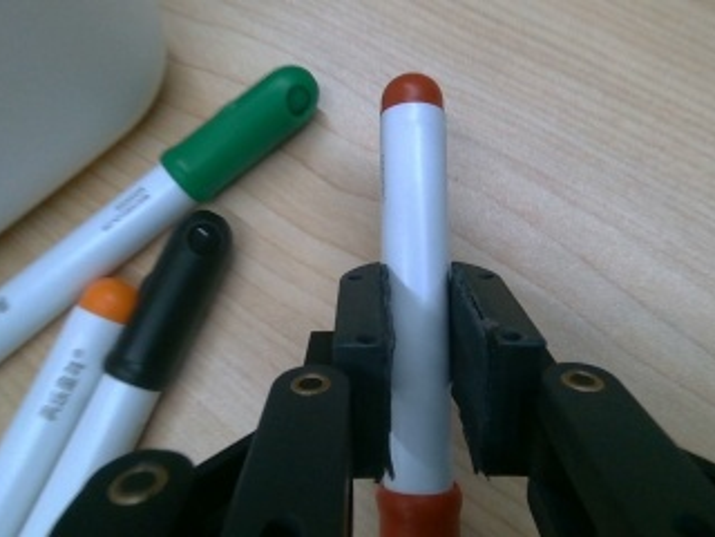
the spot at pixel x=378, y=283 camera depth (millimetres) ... 91
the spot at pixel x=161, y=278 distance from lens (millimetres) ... 123
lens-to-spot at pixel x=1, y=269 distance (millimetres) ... 144
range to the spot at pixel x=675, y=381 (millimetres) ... 117
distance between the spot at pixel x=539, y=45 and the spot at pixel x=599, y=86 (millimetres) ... 21
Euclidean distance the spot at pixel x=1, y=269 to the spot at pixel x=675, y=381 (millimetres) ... 187
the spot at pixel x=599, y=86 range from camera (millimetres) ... 136
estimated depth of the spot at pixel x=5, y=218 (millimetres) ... 133
